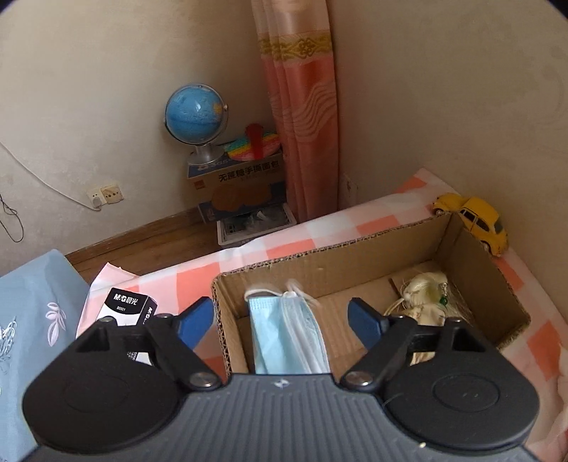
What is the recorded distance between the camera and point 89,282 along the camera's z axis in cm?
107.5

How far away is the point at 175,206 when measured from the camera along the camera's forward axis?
1137 millimetres

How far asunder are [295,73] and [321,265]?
20.19 inches

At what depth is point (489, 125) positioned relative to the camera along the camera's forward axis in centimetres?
23.4

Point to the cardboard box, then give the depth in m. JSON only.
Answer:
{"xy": [472, 280], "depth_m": 0.199}

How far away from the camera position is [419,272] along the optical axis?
9.65 inches

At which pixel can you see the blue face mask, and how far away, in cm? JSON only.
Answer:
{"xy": [284, 334], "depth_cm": 19.2}

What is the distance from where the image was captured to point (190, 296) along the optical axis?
276 millimetres

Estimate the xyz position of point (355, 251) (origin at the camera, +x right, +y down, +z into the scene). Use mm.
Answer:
(62, 10, 214)

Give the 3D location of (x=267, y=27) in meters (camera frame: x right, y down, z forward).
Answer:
(-0.032, -0.517, 0.493)

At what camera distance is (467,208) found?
0.260 meters

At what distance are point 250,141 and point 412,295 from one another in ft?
2.749

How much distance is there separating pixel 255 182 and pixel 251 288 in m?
0.726

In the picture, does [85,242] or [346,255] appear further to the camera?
[85,242]

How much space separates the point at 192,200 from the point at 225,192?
1.059 ft

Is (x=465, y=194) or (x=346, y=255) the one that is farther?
(x=465, y=194)

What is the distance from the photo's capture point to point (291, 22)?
43.9 centimetres

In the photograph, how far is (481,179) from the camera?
0.919 ft

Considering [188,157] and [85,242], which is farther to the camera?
[85,242]
